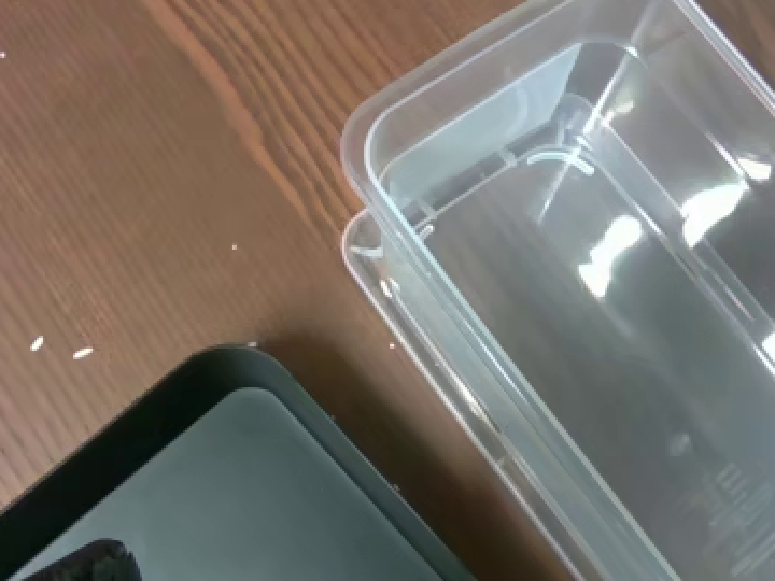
Moving forward 200 mm along where it's aimed, does the hand stay short of the black tray located at (227, 371)? Reply YES or NO. Answer: NO
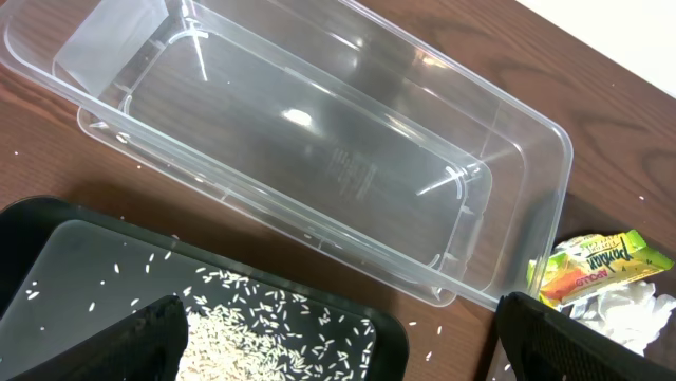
Moving forward 80 mm along where it's aimed, does the hand stay short of the small yellow-green snack wrapper located at (597, 262)? Reply YES or NO. Answer: YES
